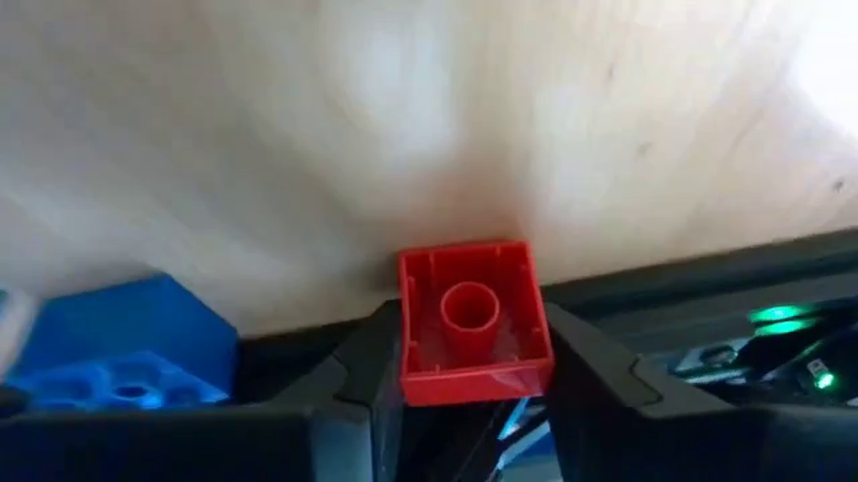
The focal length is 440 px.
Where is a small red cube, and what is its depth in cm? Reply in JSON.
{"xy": [472, 339], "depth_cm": 9.0}
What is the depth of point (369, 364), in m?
0.072
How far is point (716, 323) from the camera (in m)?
0.118
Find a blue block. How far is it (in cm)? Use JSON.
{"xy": [115, 350], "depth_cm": 8.7}
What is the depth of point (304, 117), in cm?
6.8
